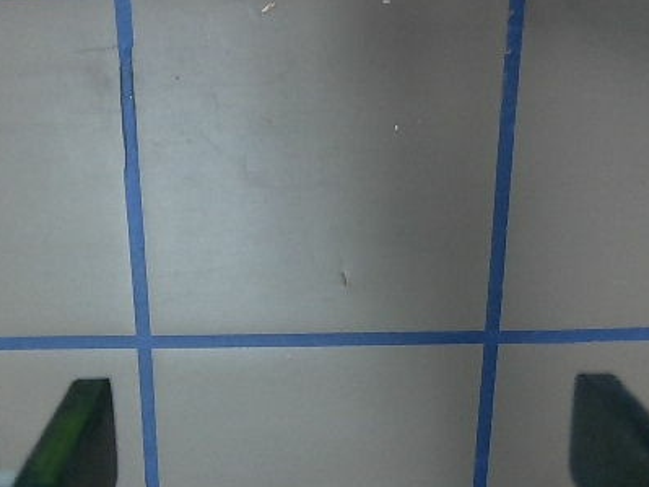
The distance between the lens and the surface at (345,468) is 566 mm.
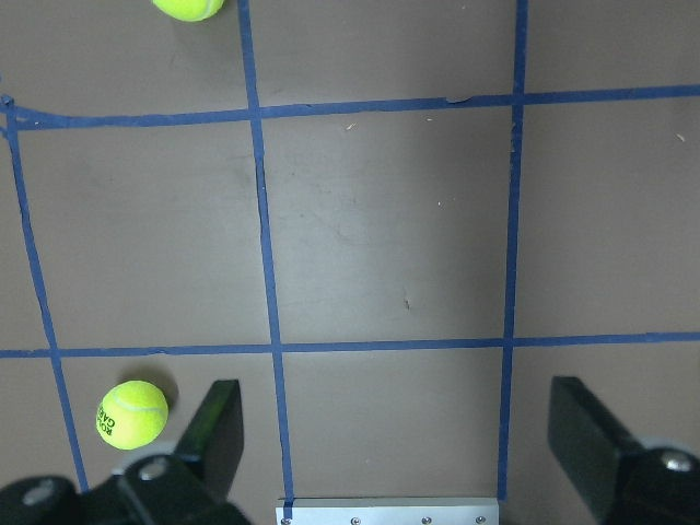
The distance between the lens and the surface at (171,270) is 517 mm.
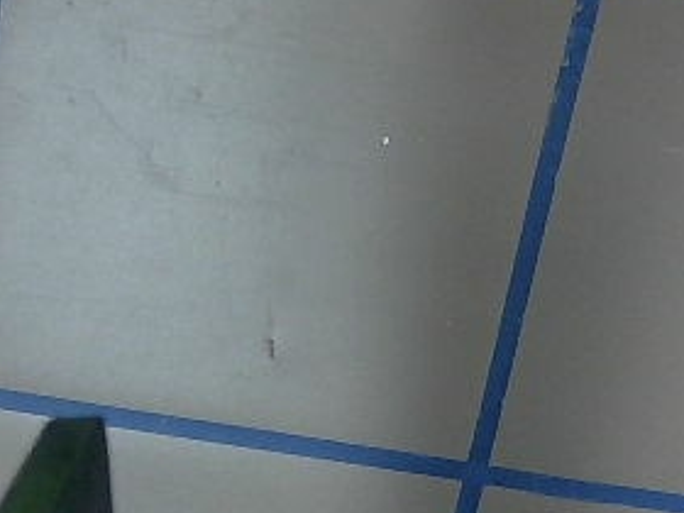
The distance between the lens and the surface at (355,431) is 527 mm.
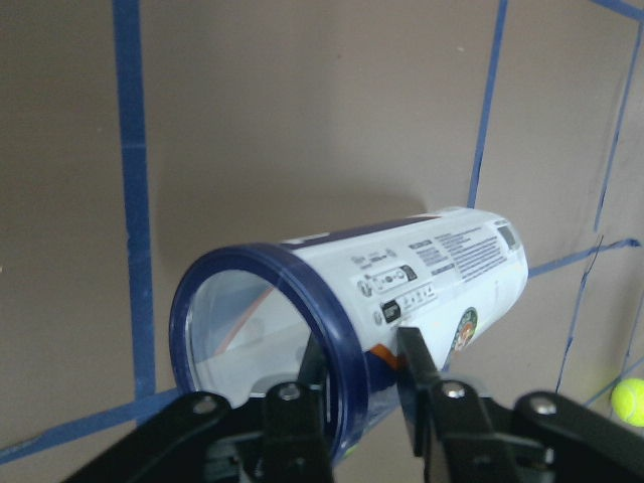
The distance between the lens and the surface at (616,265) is 600 mm.
